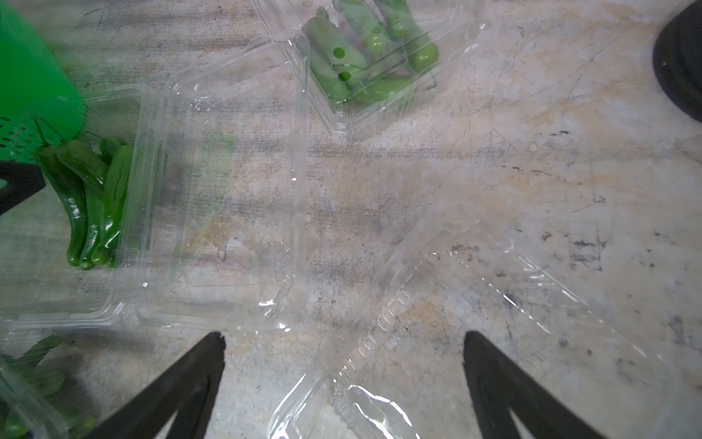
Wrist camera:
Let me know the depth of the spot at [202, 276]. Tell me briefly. Close to 9 inches.
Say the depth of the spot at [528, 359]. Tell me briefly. The depth is 7 inches.
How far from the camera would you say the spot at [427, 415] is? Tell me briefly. The camera is 7 inches from the spot at [427, 415].
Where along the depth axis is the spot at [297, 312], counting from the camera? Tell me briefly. The depth is 8 inches.
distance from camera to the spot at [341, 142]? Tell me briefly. Approximately 9 inches.
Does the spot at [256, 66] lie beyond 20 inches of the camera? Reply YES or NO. NO
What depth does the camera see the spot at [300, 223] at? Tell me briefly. Its depth is about 8 inches.
